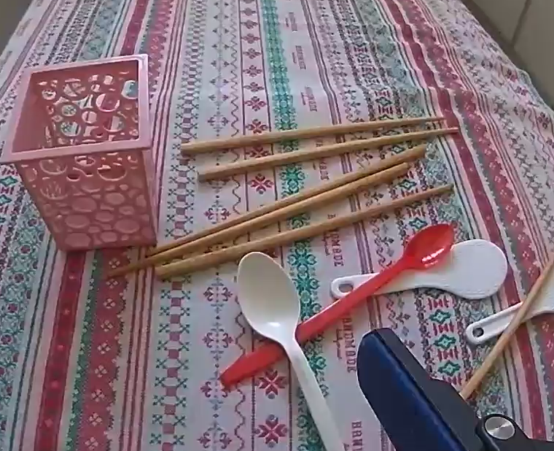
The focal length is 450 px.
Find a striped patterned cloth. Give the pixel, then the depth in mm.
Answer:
(243,41), 445 mm

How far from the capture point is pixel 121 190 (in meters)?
0.237

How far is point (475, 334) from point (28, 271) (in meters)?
0.310

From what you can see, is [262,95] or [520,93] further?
[520,93]

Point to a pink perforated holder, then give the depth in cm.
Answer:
(90, 158), 21.1 cm

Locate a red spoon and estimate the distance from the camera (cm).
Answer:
(359, 297), 28.4 cm

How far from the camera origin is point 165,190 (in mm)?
319

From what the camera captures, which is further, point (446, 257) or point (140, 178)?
point (446, 257)

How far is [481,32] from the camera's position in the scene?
51.4cm

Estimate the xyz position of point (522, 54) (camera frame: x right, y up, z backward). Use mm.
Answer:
(629, 395, -935)

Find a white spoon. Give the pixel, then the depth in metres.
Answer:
[270, 297], 0.271 metres

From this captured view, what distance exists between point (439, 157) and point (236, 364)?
0.803 ft

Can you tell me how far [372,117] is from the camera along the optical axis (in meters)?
0.387

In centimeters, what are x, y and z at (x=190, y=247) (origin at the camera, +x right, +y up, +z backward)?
(-5.7, -1.5, -29.2)

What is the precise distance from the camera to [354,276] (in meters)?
0.297

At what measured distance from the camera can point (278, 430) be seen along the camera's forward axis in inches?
9.44

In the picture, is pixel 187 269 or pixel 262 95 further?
pixel 262 95

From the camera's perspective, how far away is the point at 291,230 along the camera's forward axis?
31.2 cm

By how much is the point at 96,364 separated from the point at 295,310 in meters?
0.124

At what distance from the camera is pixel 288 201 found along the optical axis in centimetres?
32.1

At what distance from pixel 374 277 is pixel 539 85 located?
902 millimetres
